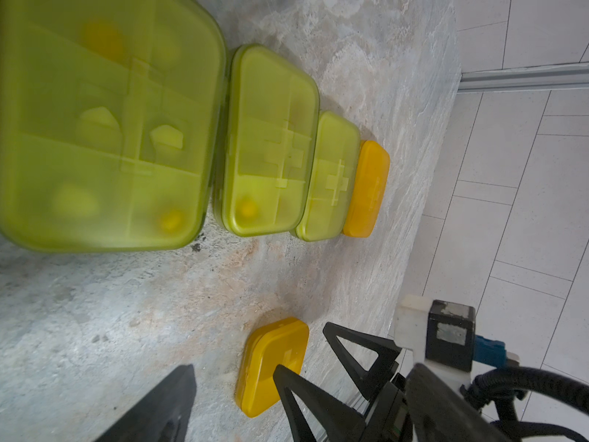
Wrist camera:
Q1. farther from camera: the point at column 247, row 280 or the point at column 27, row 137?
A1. point at column 247, row 280

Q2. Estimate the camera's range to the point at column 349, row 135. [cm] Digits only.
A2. 20.5

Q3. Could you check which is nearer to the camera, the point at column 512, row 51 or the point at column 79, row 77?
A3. point at column 79, row 77

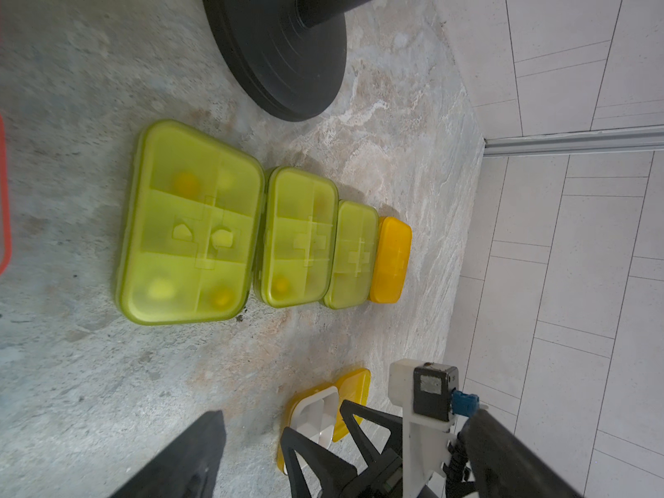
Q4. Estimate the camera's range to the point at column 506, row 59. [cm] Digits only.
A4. 43.7

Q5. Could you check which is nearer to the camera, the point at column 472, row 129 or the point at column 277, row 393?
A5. point at column 277, row 393

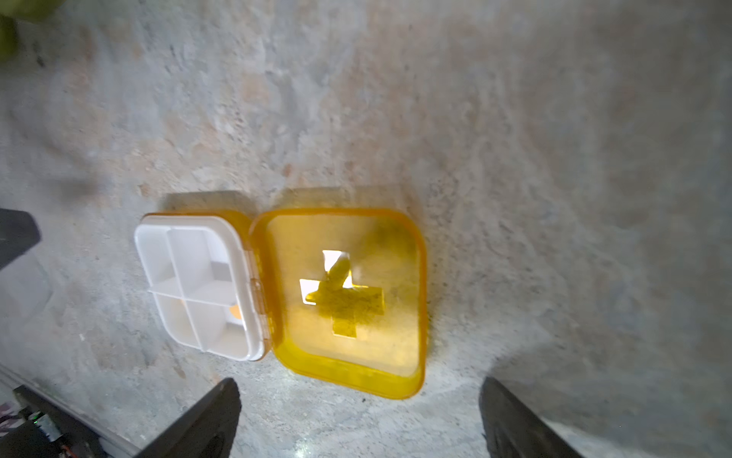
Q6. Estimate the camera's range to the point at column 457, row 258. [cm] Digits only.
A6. 8.8

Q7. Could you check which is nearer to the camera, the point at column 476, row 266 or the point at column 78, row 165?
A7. point at column 476, row 266

